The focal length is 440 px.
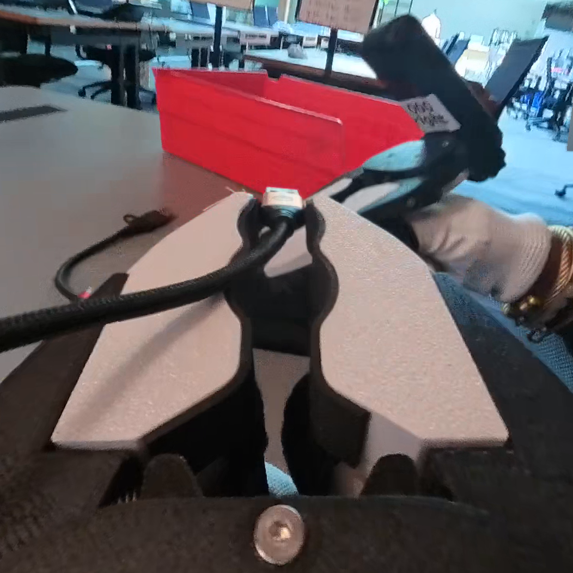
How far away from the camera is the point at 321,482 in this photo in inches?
7.75

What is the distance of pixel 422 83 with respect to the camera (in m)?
0.25

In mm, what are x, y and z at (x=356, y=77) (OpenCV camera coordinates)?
(269, -804, 1582)

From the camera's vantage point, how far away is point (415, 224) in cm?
27.0

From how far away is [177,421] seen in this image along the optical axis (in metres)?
0.07

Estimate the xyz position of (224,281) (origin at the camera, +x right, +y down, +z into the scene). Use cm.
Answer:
(-1.3, -0.2, 8.9)

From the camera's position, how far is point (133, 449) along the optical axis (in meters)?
0.07

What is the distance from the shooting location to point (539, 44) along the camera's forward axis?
5.508ft

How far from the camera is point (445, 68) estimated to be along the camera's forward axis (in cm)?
24.9

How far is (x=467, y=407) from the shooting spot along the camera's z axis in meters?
0.07

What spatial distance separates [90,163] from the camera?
18.86 inches
